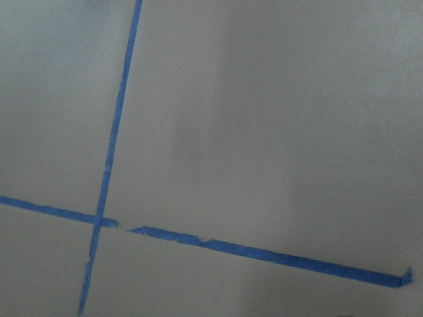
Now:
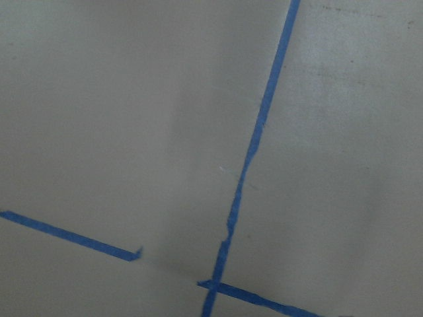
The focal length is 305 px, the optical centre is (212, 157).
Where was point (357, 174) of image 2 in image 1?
out of view
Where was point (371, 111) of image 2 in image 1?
out of view
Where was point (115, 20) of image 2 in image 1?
out of view
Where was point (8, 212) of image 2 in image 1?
[208, 240]
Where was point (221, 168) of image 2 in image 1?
out of view
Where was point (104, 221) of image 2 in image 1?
[340, 238]
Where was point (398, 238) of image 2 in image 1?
out of view
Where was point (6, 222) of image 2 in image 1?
[208, 253]
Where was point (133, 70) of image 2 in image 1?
[331, 49]
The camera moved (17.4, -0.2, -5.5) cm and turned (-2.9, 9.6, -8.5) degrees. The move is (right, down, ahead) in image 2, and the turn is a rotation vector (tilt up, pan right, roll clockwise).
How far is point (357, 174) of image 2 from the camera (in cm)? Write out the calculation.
Same point in image 1: out of view, so can't triangulate
Estimated depth: about 30.8 cm
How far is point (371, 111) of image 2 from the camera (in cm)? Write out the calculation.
Same point in image 1: out of view, so can't triangulate
Estimated depth: about 31.5 cm
